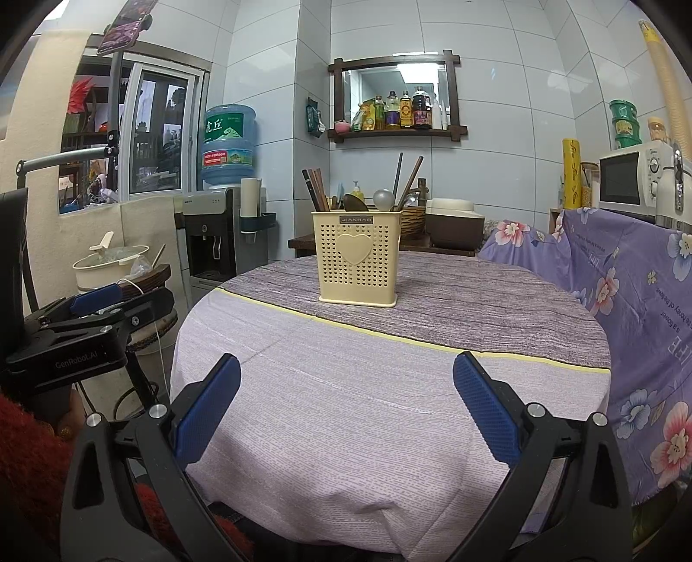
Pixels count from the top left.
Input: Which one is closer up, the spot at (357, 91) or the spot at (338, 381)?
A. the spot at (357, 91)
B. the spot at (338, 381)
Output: B
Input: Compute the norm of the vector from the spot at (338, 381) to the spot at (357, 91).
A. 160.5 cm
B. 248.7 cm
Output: A
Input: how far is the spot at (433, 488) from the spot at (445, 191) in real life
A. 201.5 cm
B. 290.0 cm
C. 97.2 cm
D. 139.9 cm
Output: D
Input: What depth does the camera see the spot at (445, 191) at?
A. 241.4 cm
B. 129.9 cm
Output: B
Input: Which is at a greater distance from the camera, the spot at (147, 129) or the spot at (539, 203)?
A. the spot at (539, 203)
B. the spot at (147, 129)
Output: A
